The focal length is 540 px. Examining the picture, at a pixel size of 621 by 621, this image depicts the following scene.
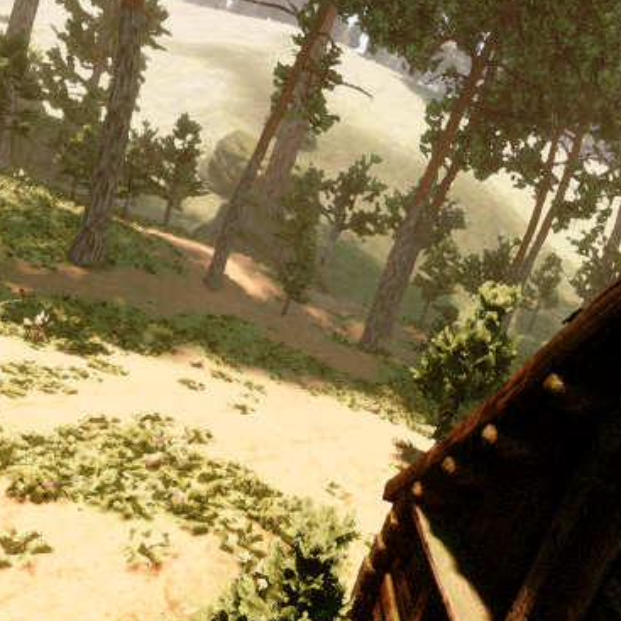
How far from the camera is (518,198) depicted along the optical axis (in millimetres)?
69561

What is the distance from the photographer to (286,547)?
9075mm

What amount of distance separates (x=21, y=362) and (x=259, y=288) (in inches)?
645

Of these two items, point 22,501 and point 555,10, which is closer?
point 22,501

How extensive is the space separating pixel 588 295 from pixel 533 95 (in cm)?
1645

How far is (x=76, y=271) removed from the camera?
22.2 metres

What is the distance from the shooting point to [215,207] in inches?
1910

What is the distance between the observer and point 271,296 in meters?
29.8

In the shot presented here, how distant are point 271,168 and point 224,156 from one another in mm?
11187

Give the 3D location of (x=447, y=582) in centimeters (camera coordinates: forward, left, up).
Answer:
(456, -126, -252)

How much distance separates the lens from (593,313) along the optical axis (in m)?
3.65

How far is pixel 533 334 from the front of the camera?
41.3 m

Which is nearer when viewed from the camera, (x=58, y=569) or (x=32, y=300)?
(x=58, y=569)

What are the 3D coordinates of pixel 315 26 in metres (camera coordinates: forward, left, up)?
(25.09, -0.48, 11.63)

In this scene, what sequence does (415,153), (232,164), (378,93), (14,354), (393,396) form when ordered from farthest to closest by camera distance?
(378,93), (415,153), (232,164), (393,396), (14,354)

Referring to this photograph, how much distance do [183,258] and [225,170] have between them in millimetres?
24068

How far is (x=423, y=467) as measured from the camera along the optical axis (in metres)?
6.08

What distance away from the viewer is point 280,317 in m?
27.4

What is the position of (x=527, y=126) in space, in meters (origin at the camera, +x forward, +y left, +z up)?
(28.97, -11.53, 9.53)

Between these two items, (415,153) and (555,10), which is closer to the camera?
(555,10)

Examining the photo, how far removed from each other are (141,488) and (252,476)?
239 centimetres

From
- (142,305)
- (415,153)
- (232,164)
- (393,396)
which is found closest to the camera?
(142,305)

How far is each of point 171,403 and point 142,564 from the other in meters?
6.66
